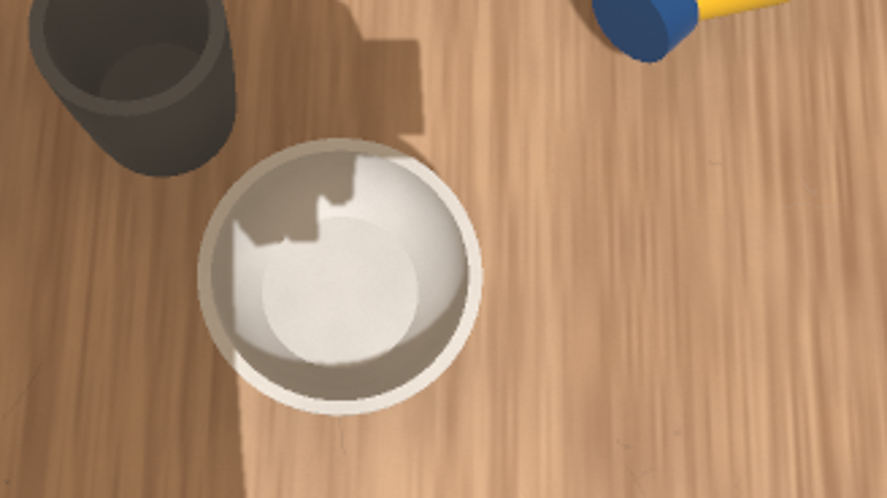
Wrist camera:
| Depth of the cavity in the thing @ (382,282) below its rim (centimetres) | 2.3 cm |
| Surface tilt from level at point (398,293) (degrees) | 0 deg |
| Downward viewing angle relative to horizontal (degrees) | 73 deg |
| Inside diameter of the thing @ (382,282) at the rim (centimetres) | 7.4 cm |
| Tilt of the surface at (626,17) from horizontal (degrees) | 90 deg |
